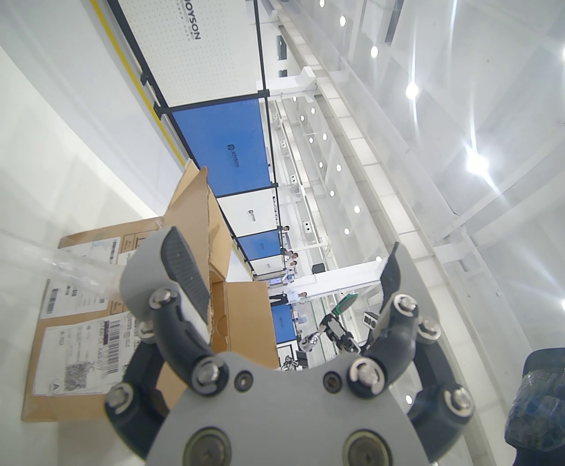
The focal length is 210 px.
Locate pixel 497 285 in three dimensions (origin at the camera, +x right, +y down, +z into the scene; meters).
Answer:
(3.868, 0.972, 3.662)

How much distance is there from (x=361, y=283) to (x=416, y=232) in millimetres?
1854

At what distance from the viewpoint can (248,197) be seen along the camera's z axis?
3532 mm

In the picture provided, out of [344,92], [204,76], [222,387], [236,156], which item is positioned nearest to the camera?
[222,387]

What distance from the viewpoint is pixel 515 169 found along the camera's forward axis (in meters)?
3.109

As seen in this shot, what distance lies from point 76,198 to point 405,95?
243.97 inches

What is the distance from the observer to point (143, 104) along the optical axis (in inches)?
74.44

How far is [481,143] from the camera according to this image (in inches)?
138.80

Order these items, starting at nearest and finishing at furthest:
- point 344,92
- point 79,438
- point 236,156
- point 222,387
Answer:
1. point 222,387
2. point 79,438
3. point 236,156
4. point 344,92

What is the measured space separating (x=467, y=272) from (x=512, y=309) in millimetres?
975

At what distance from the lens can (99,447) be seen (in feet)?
0.819

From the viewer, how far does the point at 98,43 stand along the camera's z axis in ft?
4.357

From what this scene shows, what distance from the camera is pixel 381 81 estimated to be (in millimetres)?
5259

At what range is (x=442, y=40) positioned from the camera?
3627 millimetres

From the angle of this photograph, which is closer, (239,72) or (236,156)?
(239,72)

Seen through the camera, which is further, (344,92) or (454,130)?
(344,92)

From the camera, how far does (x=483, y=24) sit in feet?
9.472

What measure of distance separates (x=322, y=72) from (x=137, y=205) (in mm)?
8618

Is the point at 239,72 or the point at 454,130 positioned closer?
the point at 239,72

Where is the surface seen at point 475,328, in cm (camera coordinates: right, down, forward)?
(376.5, 193.1, 401.1)

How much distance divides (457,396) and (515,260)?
5068 mm

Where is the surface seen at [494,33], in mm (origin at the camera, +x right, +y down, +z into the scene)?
(3266, -3167, 2794)

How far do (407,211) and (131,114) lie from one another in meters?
5.500
